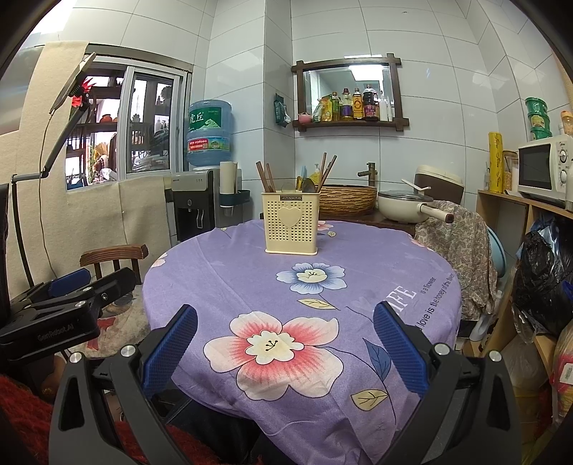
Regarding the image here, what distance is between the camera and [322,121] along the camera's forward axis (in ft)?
4.061

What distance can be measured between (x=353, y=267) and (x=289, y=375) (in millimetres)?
304

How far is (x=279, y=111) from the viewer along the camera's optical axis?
1141 mm

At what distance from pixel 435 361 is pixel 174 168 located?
4.723 feet

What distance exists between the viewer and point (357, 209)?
1024 mm

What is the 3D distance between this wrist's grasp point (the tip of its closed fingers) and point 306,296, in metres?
0.234

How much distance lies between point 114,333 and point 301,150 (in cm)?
147.4

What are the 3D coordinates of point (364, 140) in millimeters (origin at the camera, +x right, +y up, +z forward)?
(500, 655, 1240)

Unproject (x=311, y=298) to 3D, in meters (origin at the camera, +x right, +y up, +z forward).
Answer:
(0.041, -0.092, 0.346)

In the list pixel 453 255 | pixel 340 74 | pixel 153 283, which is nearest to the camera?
pixel 153 283

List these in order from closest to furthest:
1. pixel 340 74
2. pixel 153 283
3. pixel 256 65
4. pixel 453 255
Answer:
pixel 153 283 < pixel 453 255 < pixel 256 65 < pixel 340 74

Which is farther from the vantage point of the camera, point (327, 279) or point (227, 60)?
point (227, 60)

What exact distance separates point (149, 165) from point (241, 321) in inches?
48.45

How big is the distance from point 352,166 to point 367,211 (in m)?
0.420

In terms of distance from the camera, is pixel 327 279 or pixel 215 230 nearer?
pixel 327 279

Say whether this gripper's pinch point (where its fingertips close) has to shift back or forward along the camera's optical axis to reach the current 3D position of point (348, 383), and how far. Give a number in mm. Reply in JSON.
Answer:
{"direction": "forward", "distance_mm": 57}

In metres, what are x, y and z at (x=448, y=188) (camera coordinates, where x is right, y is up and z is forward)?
(0.846, 0.280, 0.887)

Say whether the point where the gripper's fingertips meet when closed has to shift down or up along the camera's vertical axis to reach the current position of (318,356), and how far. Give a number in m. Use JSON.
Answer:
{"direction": "down", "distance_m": 0.090}

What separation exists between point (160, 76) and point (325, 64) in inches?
42.83

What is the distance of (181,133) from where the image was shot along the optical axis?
116.4 cm

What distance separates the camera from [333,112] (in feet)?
3.923

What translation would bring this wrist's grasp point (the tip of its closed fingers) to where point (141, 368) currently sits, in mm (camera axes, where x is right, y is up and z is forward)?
(-57, -12, -69)

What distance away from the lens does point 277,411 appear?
183mm

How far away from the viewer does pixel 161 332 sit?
0.269 feet

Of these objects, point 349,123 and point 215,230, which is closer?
point 215,230

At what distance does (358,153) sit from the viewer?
128.2 centimetres

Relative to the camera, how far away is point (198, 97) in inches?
46.48
